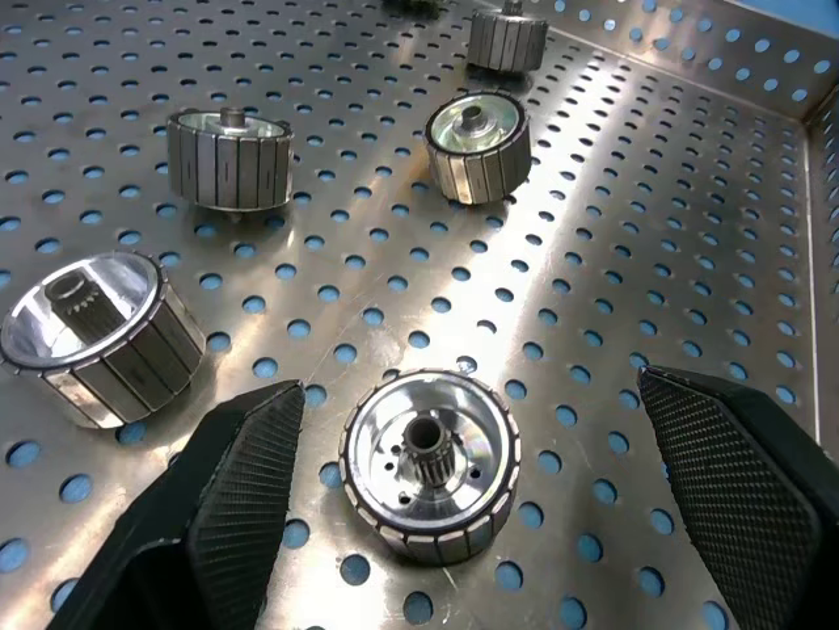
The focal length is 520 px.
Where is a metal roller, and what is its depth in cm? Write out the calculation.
Position in the image: (228, 154)
Opposite edges: (169, 159), (291, 159)
Size in pixels = 291 − 169 = 122 px
Actual size ≈ 3.4 cm
Distance = focal length × actual size ÷ size in pixels = 520 × 3.4 ÷ 122 = 14.5 cm
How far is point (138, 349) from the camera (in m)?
0.11
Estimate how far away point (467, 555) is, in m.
0.11
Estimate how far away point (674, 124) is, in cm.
25.1
